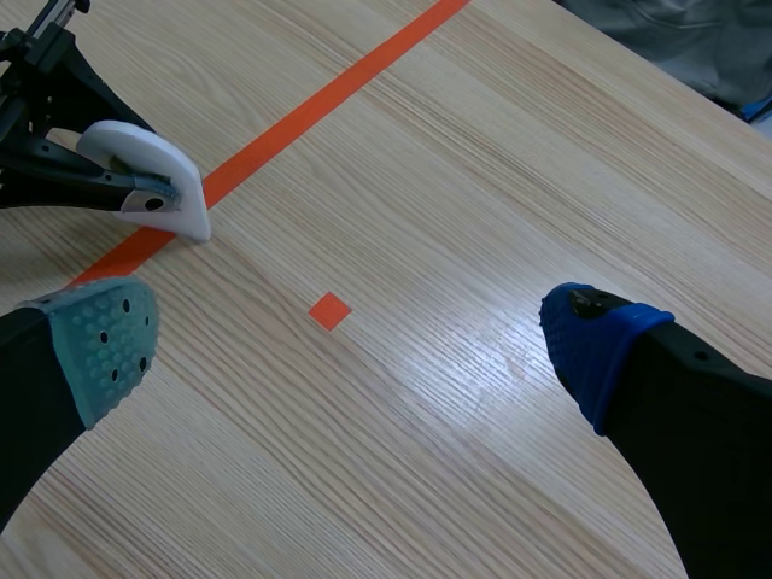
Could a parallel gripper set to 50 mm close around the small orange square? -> Yes
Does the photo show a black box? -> No
